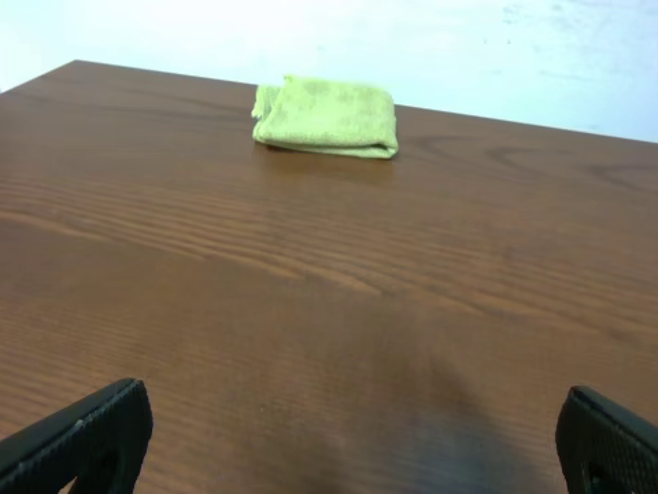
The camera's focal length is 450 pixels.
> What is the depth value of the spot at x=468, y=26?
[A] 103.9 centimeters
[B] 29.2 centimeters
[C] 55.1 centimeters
C
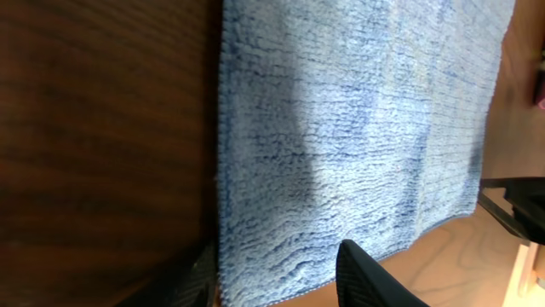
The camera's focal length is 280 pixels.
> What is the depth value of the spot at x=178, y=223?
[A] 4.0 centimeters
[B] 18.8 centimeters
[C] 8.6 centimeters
C
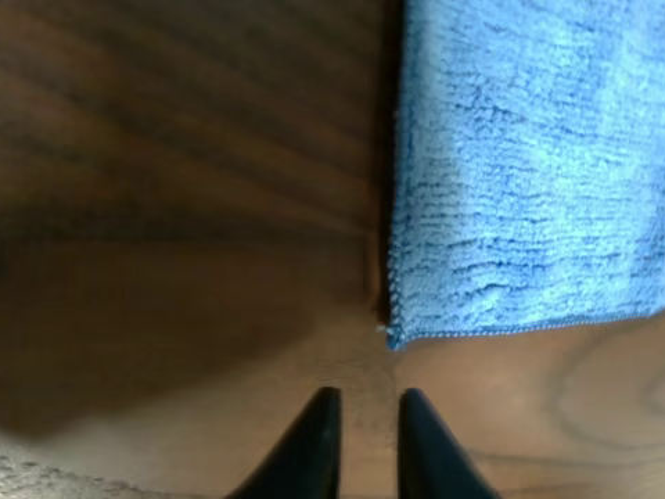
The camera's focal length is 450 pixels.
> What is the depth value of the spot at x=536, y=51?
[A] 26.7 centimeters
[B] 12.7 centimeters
B
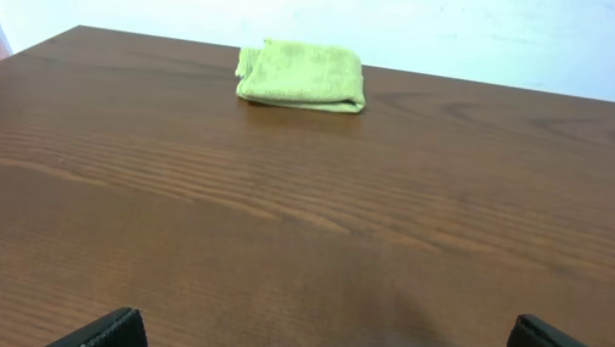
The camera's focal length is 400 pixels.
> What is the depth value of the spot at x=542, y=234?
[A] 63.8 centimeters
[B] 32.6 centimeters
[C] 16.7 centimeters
B
